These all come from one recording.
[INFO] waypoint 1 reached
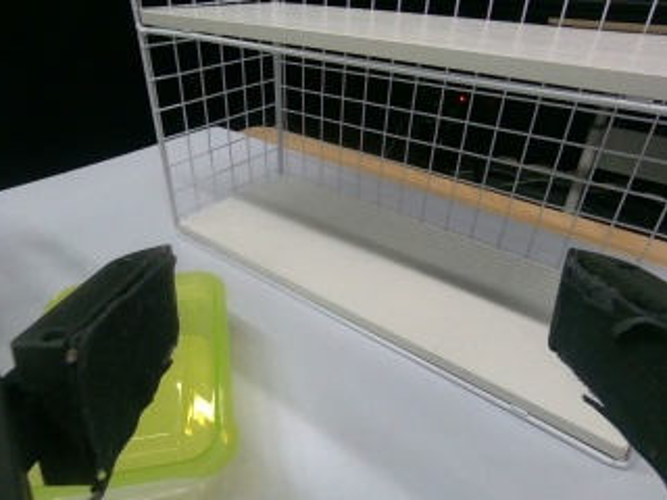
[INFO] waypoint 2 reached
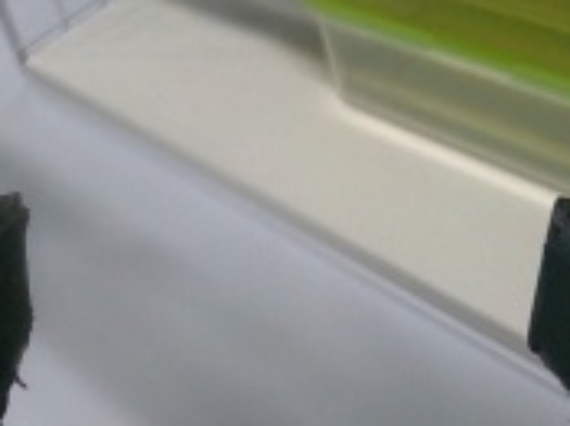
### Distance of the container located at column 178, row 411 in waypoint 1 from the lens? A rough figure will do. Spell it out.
eleven inches

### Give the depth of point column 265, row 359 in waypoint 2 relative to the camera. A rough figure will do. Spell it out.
nine inches

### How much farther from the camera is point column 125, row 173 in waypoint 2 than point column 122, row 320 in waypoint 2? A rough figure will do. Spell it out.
two inches

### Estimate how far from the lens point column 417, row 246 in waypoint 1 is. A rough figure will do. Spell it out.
sixteen inches

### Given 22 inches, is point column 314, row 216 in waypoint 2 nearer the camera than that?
yes

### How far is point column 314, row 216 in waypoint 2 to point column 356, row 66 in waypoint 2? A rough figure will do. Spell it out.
two inches

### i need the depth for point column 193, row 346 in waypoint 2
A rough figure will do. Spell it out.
nine inches

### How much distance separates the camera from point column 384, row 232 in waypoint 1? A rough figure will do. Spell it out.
seventeen inches

